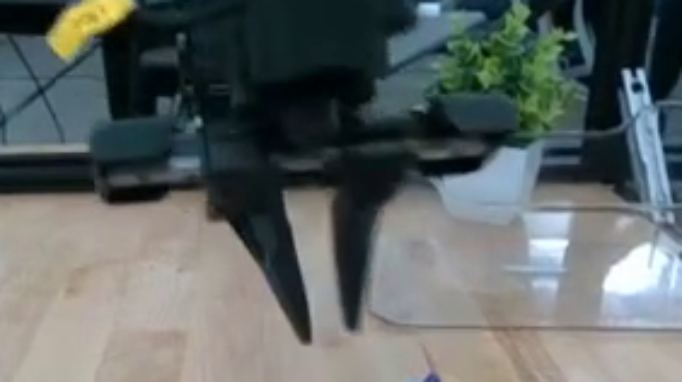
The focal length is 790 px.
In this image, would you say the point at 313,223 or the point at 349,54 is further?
the point at 313,223

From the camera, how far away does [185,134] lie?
324mm

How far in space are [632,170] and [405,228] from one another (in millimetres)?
234

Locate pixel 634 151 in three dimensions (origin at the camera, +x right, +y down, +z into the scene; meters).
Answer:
(0.251, -0.032, 0.714)

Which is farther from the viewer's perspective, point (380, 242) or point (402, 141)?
point (380, 242)

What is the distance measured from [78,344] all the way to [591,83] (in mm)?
528

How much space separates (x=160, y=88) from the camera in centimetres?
107.7

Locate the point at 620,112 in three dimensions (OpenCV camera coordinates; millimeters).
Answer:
(253, -69, 762)

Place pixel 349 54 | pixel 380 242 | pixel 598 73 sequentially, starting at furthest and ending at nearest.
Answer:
pixel 598 73, pixel 380 242, pixel 349 54

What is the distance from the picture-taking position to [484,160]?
371 mm

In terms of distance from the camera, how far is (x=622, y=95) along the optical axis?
2.470 ft

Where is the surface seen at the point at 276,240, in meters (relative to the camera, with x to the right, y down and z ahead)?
(-0.027, 0.021, 0.325)

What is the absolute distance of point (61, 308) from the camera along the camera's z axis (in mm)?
508

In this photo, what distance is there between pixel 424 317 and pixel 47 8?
0.879 metres

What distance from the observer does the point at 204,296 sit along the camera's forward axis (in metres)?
0.531

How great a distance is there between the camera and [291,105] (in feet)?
1.059

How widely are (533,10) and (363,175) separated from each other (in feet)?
1.572

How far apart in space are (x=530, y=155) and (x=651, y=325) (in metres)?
0.185

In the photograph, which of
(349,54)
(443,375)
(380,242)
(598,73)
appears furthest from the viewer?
(598,73)

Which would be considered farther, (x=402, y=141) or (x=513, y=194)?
(x=513, y=194)

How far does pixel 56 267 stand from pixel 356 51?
369 mm

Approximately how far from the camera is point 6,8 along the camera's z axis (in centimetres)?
116.7

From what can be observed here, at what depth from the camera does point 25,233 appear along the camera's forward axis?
63.5 centimetres
